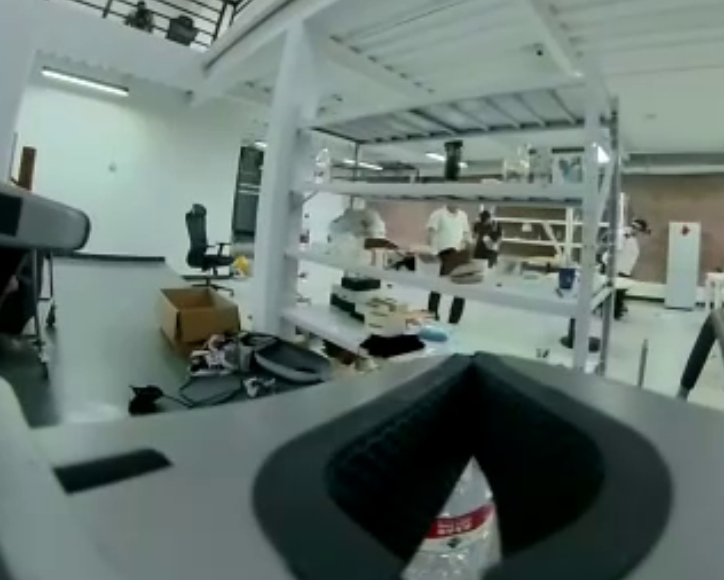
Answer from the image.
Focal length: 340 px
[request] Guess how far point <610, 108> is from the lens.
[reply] 1174 millimetres
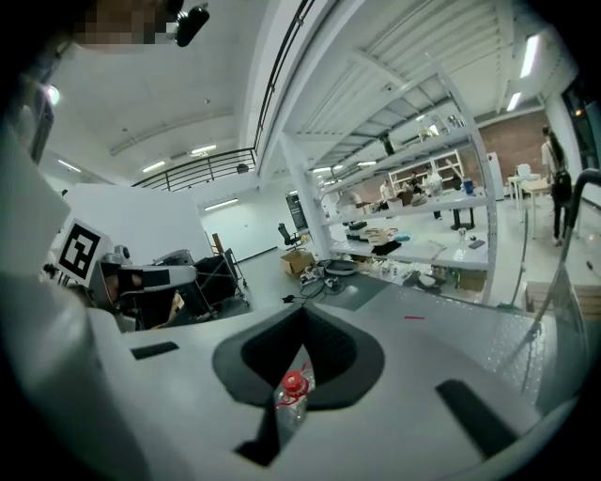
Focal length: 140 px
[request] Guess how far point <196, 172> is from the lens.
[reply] 3686 millimetres
